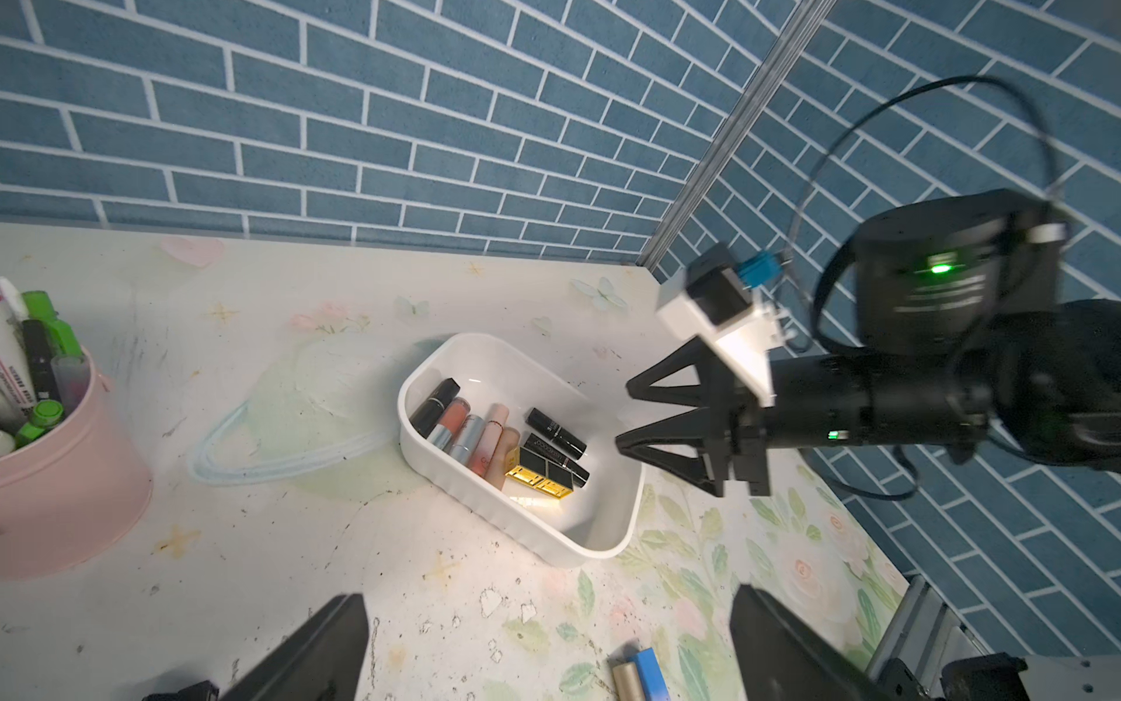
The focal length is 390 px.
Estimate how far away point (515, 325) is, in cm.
57.5
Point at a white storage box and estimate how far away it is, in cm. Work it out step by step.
Location: (570, 519)
Edges: (480, 515), (569, 385)
Size in pixels = sqrt((569 - 480)**2 + (515 - 385)**2) = 158 px
Actual size ~ 16.3 cm
Depth = focal length * actual size / size in pixels = 390 * 16.3 / 158 = 40.2 cm
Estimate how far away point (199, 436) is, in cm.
32.0
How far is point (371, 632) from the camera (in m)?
0.291
